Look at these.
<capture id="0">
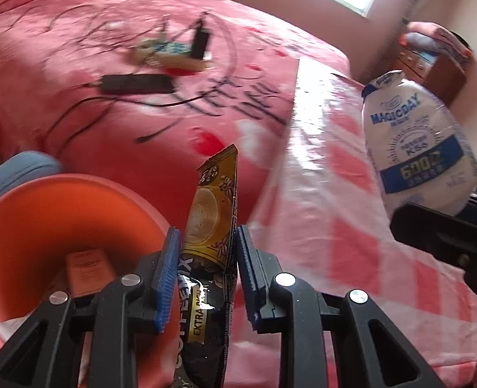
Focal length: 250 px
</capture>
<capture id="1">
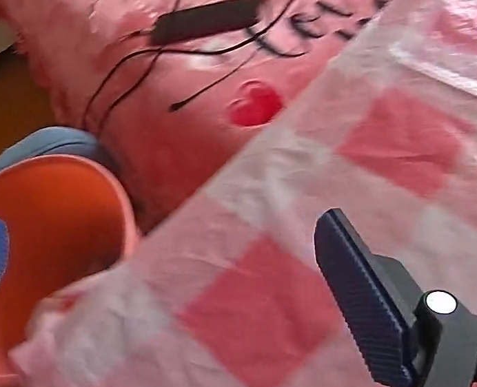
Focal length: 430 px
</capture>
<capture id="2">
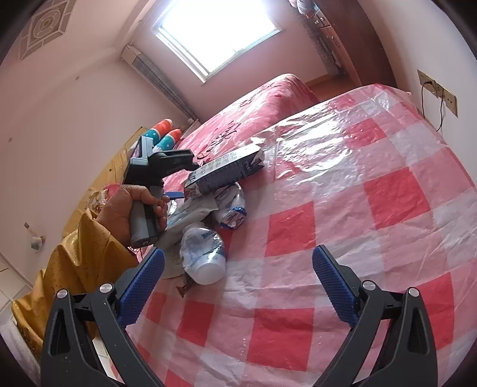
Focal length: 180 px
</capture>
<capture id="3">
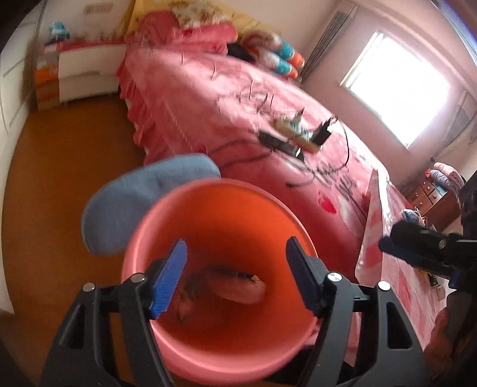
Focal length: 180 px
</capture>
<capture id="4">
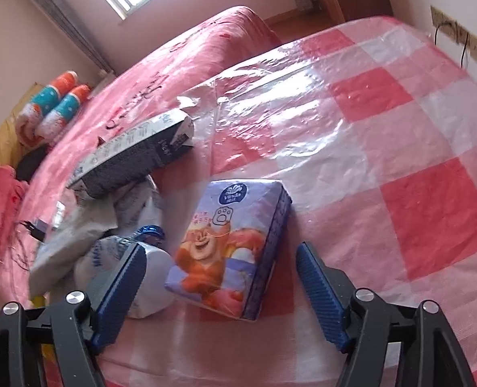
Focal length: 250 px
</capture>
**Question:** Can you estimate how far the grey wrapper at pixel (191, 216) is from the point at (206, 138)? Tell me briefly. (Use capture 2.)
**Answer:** That's roughly 105.1 centimetres.

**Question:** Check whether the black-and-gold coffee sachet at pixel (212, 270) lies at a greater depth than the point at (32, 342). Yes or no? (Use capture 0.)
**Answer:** Yes

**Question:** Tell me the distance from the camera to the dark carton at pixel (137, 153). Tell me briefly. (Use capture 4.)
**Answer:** The depth is 20.1 centimetres.

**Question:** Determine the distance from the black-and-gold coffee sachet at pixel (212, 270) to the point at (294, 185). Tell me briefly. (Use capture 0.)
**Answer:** Just about 11.4 centimetres.

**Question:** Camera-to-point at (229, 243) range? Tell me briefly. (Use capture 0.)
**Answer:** 11.7 centimetres.

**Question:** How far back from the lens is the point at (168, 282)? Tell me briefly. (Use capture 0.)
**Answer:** 8.3 centimetres or so.

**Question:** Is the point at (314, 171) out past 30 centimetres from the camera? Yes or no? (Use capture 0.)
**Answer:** No

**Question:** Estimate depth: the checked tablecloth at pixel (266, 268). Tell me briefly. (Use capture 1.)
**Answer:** Roughly 18.8 centimetres.

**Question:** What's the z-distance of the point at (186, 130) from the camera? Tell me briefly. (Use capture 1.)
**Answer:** I'd estimate 38.7 centimetres.

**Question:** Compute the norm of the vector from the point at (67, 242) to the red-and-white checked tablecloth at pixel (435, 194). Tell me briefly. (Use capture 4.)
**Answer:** They're about 26.6 centimetres apart.

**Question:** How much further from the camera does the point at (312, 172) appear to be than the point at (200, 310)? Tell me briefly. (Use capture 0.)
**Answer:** My estimate is 12.0 centimetres.

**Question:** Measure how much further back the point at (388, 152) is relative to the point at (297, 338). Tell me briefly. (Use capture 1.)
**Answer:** Roughly 4.0 centimetres farther from the camera.

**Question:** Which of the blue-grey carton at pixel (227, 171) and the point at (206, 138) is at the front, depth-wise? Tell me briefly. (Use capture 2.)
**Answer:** The blue-grey carton at pixel (227, 171) is closest.

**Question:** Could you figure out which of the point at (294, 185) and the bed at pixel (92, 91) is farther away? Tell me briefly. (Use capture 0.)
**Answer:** Probably the bed at pixel (92, 91).

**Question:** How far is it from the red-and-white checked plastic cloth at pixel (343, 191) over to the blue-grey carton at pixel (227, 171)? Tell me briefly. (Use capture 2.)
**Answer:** Somewhere around 17.0 centimetres.

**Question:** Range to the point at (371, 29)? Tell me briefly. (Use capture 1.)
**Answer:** Close to 26.4 centimetres.

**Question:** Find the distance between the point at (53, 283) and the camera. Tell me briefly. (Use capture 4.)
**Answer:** Estimated at 18.5 centimetres.

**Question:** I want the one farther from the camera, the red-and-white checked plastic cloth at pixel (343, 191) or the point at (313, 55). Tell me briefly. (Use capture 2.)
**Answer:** The point at (313, 55).

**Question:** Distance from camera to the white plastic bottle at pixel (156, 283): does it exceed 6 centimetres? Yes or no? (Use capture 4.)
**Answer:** Yes

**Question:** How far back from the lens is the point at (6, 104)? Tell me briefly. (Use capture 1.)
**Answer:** It's 134.4 centimetres away.

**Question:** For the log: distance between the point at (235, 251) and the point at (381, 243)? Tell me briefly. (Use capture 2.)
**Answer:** About 16.3 centimetres, straight-line.

